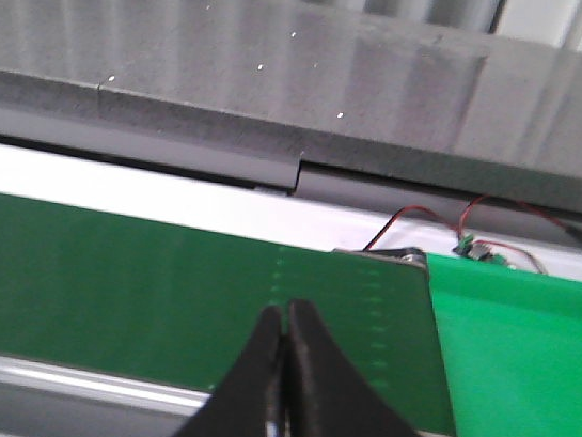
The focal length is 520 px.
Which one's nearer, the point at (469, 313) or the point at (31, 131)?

the point at (469, 313)

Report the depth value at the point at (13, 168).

57.4 centimeters

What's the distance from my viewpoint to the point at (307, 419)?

7.4 centimeters

